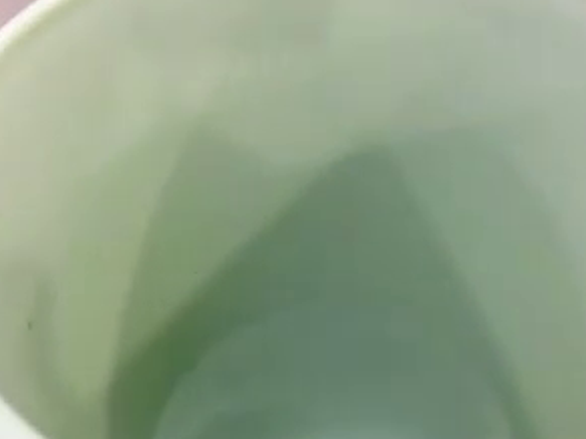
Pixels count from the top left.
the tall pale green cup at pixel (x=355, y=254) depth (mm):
133
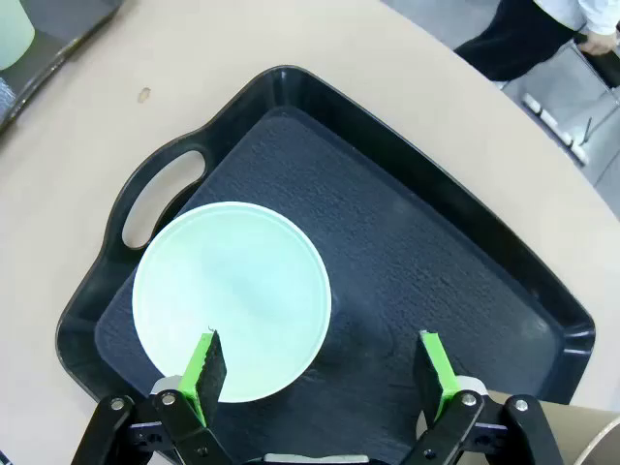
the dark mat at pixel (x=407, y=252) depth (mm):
263
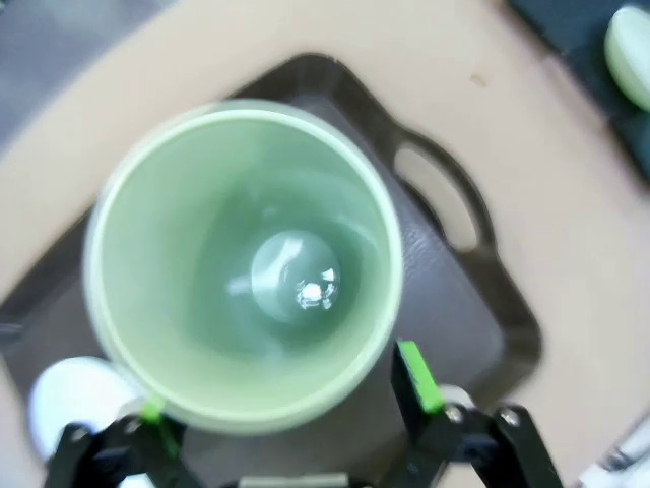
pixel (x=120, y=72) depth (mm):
279
